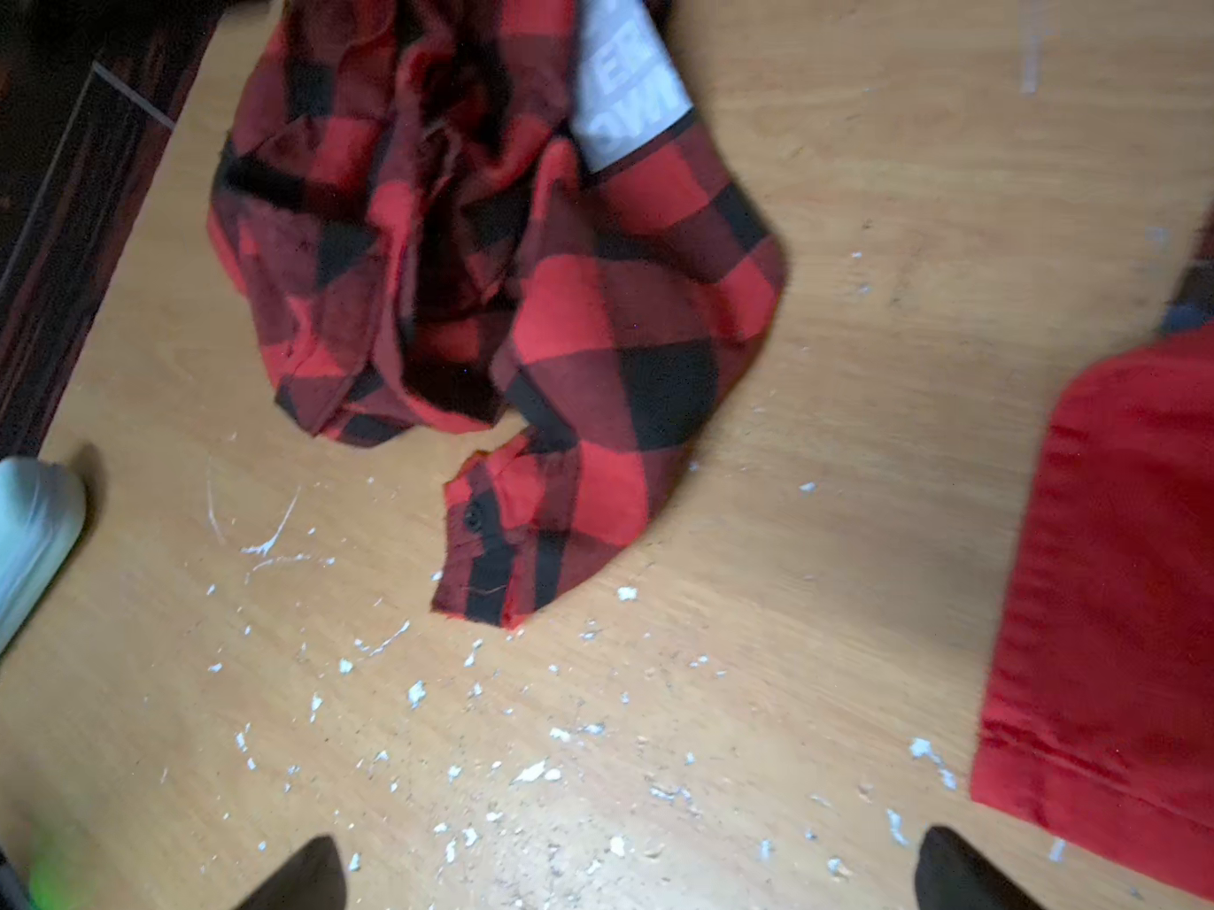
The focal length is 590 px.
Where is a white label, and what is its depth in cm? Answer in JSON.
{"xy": [633, 97], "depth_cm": 26.8}
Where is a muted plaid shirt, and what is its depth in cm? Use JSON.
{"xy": [461, 278], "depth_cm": 26.7}
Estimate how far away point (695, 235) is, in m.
0.259
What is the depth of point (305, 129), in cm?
25.7
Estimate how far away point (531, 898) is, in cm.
23.7
